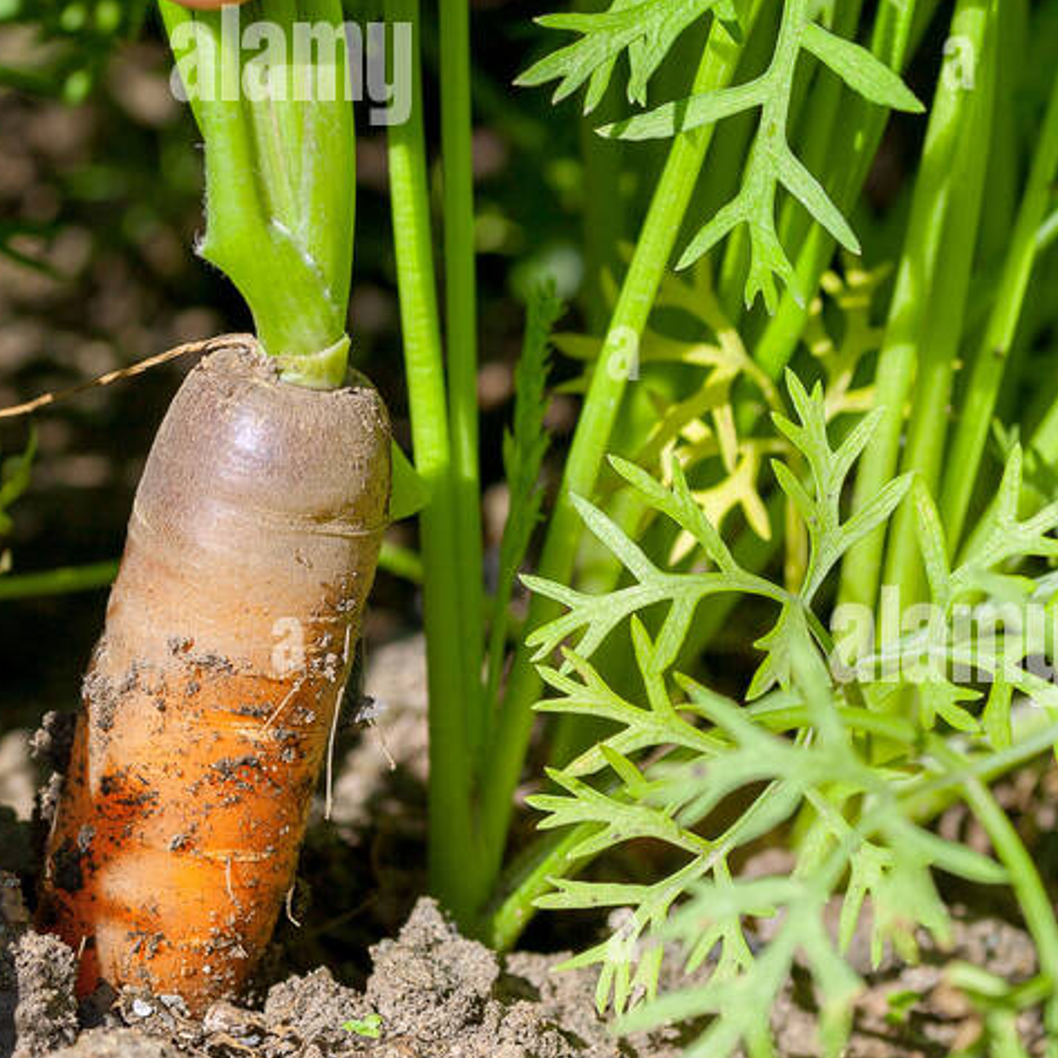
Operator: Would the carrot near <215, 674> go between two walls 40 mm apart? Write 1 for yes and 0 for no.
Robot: 1
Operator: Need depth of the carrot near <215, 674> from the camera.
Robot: around 33.5 cm
